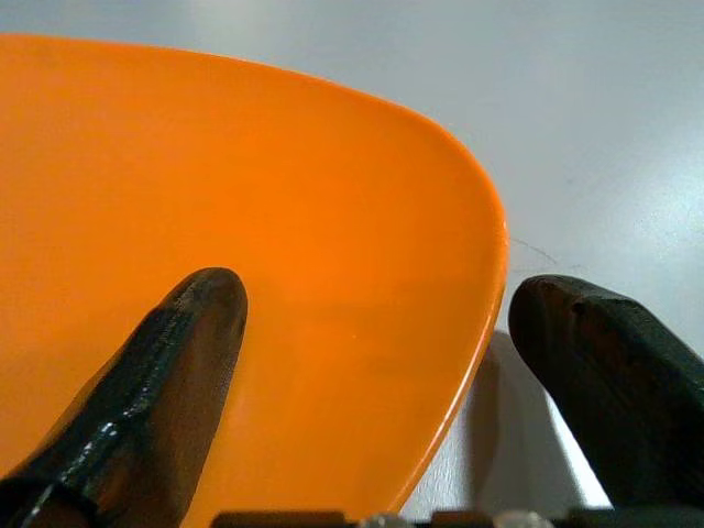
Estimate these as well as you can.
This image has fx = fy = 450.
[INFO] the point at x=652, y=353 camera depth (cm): 6.5
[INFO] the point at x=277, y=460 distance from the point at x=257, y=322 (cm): 3.2
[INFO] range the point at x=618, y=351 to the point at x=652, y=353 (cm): 0.5
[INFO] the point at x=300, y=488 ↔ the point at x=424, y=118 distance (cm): 10.8
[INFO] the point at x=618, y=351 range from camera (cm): 6.9
